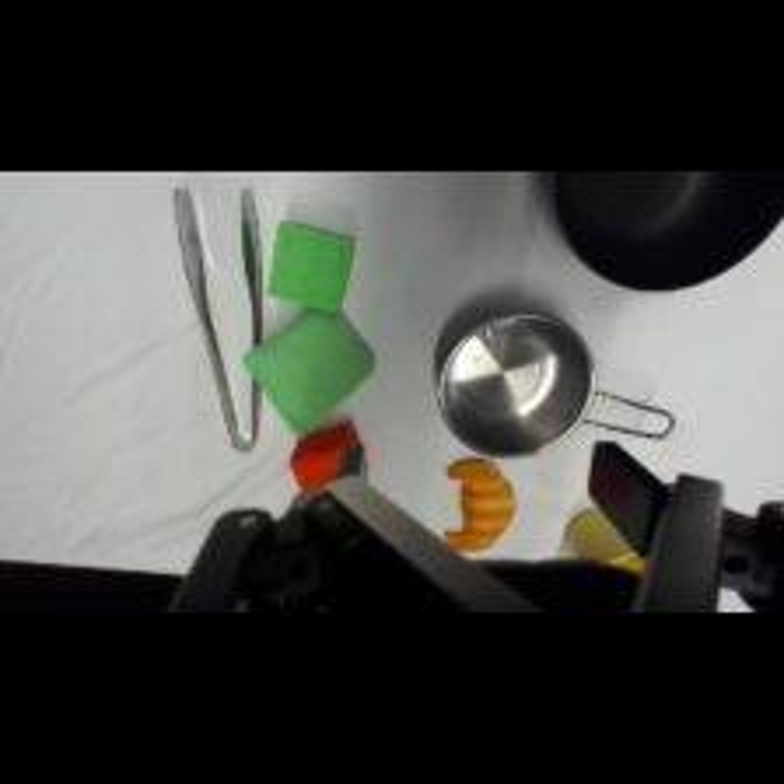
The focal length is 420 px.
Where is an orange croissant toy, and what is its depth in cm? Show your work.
Position in the image: (481, 502)
Opposite edges: (461, 505), (514, 507)
Apparent size = sqrt((514 - 461)^2 + (507 - 505)^2) = 53 px
Physical size: about 5.3 cm
Depth = focal length * physical size / apparent size = 420 * 5.3 / 53 = 42.0 cm
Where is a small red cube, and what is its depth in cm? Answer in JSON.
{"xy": [327, 460], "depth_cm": 38.1}
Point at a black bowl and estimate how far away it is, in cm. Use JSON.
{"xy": [673, 225], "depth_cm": 35.6}
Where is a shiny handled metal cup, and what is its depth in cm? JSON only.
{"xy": [512, 383], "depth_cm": 40.6}
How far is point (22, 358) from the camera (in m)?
0.393
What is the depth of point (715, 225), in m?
0.340
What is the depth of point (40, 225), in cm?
35.4
